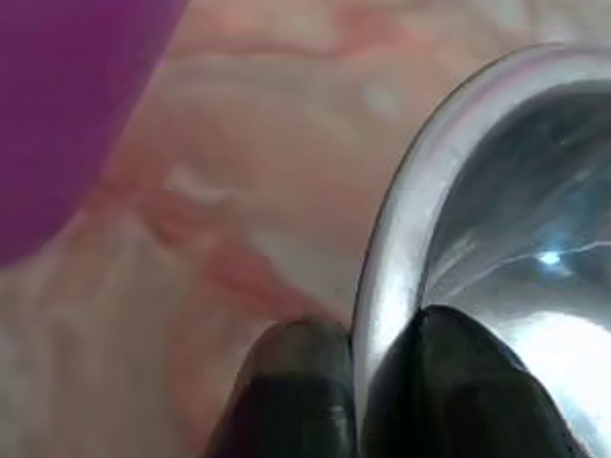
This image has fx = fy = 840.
- What's the distance from my viewpoint to the spot at pixel (569, 256)?
- 0.160 metres
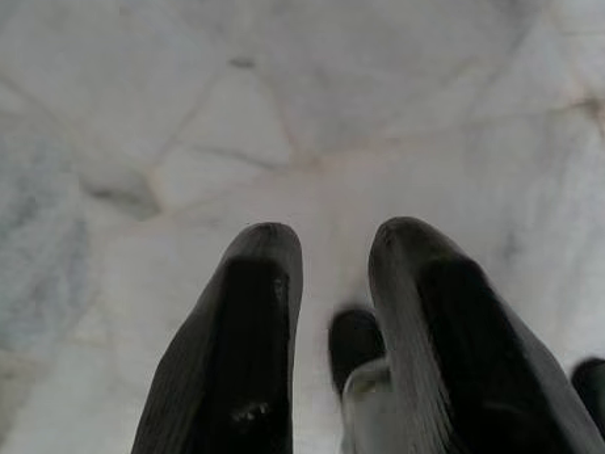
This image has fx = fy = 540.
- What's the distance from my viewpoint to the marble floor near (134, 85)?
- 0.773 metres
